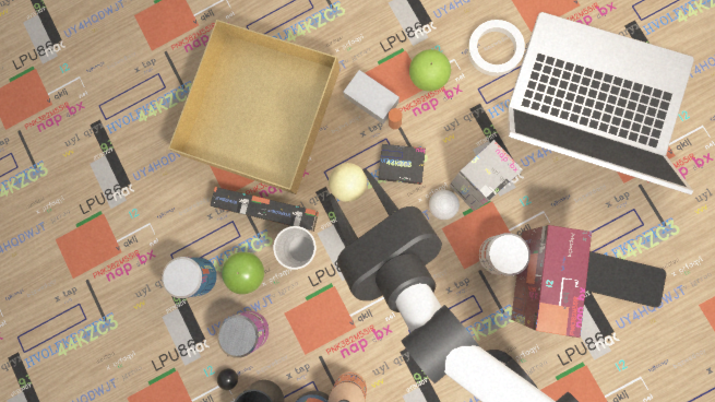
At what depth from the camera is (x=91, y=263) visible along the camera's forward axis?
1.276 metres

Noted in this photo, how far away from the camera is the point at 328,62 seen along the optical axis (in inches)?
49.71

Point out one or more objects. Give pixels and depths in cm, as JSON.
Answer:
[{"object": "can", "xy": [242, 333], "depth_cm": 113.9}, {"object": "ball", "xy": [227, 379], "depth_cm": 120.2}, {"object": "bin", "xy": [255, 106], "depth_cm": 128.8}]

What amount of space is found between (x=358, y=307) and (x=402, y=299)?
19.25 inches

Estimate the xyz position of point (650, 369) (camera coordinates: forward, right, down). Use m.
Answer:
(1.207, 0.534, 0.307)

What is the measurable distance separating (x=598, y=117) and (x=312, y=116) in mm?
551

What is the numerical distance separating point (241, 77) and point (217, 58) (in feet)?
0.207

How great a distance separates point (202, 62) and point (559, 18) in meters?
0.701

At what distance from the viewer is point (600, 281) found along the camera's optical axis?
47.97 inches

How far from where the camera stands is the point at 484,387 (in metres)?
0.690

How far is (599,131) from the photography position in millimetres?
1242

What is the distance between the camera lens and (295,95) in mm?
1287

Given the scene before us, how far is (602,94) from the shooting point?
4.093ft

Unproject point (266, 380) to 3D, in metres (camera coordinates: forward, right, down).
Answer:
(1.231, -0.172, 0.340)

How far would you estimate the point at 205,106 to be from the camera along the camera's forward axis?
1293mm
